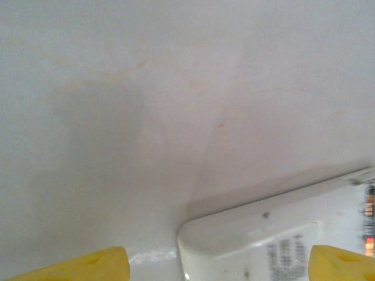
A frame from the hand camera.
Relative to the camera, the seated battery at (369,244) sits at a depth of fifteen centimetres.
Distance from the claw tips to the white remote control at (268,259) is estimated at four centimetres.
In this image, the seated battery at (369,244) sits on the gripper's right.
